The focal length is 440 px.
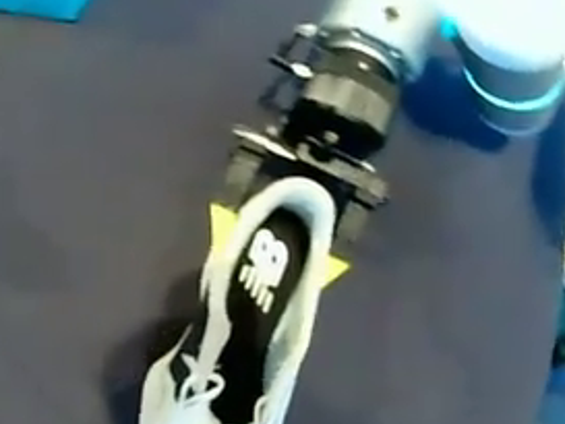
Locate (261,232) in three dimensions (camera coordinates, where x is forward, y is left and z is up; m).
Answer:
(0.348, 0.016, -0.016)

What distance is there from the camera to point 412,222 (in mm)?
430

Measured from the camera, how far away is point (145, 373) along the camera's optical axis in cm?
33.6

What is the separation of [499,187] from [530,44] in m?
0.210

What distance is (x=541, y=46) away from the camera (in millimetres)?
298

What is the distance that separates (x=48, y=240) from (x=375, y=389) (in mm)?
328

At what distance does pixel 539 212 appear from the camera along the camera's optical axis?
0.476m

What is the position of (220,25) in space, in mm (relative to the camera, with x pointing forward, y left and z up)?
(457, 67, 211)

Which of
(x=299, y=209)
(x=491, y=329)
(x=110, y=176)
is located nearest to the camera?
(x=299, y=209)

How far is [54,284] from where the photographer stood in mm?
342

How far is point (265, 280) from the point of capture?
1.114ft

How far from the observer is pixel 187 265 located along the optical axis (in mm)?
371

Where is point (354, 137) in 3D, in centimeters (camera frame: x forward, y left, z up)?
(30.0, -5.0, 5.3)

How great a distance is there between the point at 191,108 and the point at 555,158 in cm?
46.5

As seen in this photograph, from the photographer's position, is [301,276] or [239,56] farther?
[239,56]

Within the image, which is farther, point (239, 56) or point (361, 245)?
point (239, 56)

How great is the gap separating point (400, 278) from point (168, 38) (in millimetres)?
347

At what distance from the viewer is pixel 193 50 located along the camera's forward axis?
1.442 ft

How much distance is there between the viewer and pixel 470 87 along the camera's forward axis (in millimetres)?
401

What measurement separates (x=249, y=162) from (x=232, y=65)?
15.7cm

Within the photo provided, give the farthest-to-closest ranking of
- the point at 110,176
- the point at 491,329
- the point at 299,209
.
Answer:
the point at 491,329 → the point at 110,176 → the point at 299,209

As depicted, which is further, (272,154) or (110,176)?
(110,176)

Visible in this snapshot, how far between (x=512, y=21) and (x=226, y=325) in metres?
0.324
